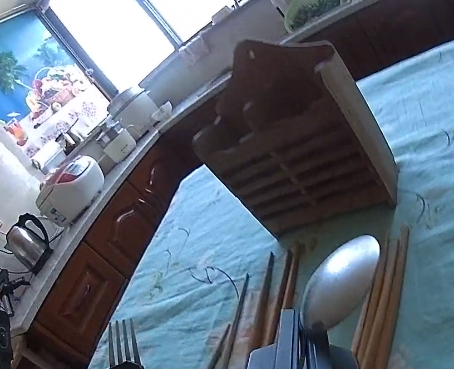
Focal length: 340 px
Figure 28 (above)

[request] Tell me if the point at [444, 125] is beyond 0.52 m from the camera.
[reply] Nope.
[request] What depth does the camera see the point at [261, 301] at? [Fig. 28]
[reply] 0.30 m.
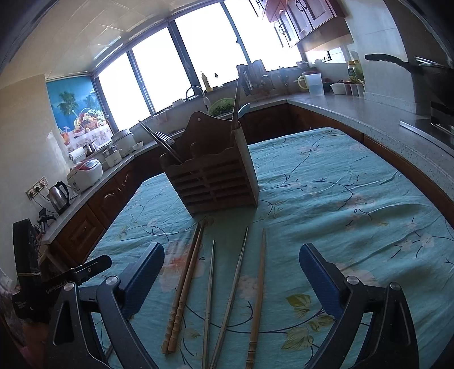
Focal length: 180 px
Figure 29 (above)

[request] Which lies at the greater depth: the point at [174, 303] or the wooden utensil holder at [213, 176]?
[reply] The wooden utensil holder at [213, 176].
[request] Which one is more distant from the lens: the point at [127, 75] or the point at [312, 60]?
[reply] The point at [127, 75].
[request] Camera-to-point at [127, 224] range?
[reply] 0.42 m.
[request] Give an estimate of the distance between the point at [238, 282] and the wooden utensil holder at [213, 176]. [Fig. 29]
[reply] 0.17 m.
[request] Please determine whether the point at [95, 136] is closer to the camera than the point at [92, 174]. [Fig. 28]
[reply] Nope.
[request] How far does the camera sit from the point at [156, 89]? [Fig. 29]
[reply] 1.75 m.
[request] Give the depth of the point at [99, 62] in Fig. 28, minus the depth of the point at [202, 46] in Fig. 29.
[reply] 0.97 m.
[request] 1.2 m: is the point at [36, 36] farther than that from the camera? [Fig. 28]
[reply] Yep.
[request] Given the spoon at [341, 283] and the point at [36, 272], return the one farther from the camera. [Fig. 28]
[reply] The point at [36, 272].
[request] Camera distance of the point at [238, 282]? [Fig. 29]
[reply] 0.20 m.
